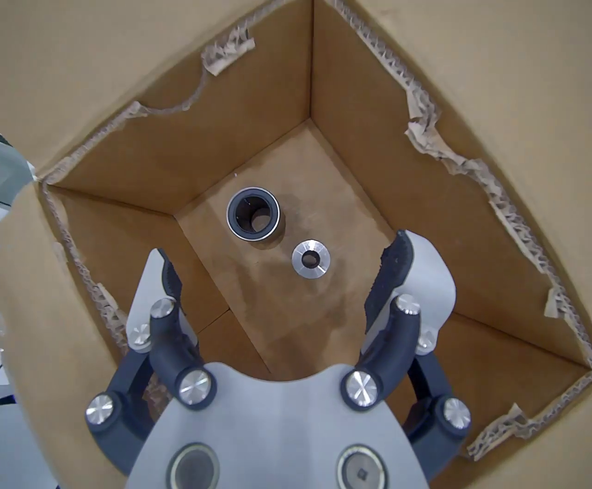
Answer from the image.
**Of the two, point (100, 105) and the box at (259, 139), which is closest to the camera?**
Point (100, 105)

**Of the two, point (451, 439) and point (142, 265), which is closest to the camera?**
Point (451, 439)

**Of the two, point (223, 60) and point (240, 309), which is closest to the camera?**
Point (223, 60)

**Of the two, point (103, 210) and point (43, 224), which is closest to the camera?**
Point (43, 224)

